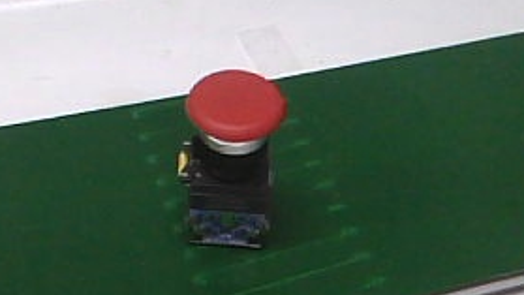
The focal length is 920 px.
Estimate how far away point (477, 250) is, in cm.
40.7
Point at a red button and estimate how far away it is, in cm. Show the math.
Pixel: (233, 106)
Edges: (186, 106), (286, 106)
Apparent span = 286 - 186 = 100 px
True span: about 3.9 cm
Distance = focal length * true span / apparent span = 920 * 3.9 / 100 = 35.9 cm
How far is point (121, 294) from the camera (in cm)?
38.4
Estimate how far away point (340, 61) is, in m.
0.596
